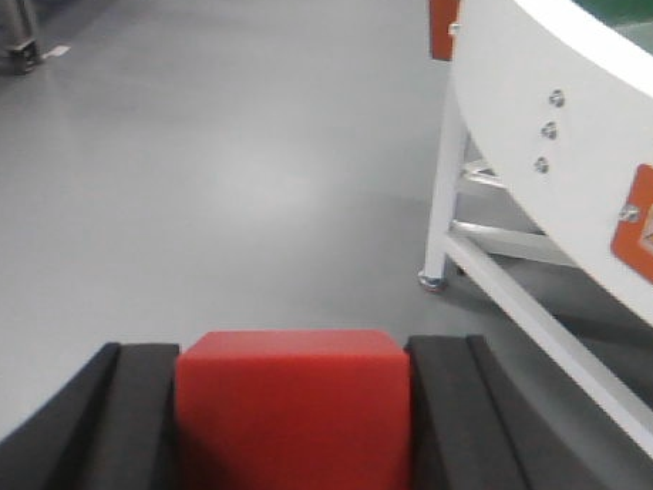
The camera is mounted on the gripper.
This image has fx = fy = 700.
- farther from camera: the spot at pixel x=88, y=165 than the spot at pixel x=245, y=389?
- yes
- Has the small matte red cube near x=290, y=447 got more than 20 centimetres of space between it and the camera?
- no
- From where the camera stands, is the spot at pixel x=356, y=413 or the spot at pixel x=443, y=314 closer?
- the spot at pixel x=356, y=413
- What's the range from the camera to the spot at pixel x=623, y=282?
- 75.5 centimetres
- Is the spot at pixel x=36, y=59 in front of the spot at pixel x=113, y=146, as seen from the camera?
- no
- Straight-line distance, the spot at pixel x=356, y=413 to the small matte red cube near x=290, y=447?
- 1.0 centimetres
